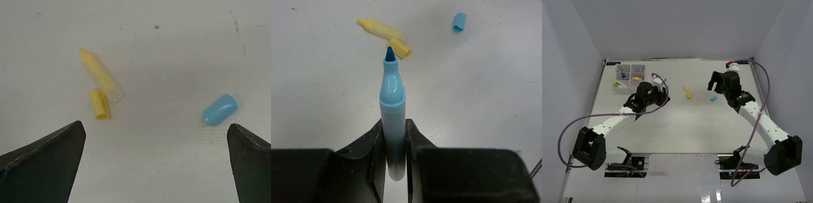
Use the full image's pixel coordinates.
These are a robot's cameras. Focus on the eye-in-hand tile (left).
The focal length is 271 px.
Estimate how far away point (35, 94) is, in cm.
41.5
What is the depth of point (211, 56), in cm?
36.4
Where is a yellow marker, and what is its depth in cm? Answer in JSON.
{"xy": [100, 74], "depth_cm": 38.2}
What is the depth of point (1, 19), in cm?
45.9
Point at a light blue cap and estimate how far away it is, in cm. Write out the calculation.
Pixel: (219, 109)
Opposite edges: (204, 122), (234, 99)
Span in pixels = sqrt((234 - 204)**2 + (122 - 99)**2) = 38 px
Actual span ~ 4.6 cm
Depth = focal length * actual span / span in pixels = 271 * 4.6 / 38 = 32.8 cm
